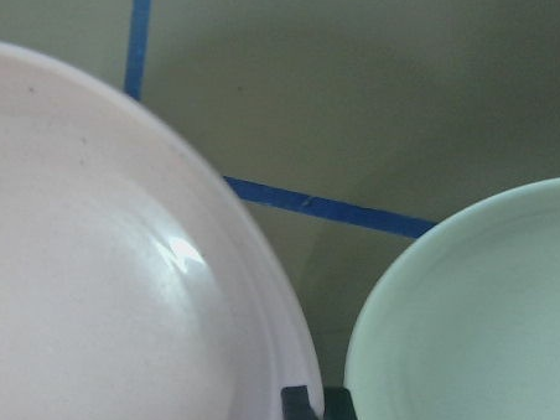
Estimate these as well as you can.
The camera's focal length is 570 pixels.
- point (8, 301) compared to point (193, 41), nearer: point (8, 301)
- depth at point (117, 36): 29.0 cm
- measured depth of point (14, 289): 18.3 cm
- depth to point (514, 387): 27.1 cm
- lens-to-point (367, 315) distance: 26.1 cm
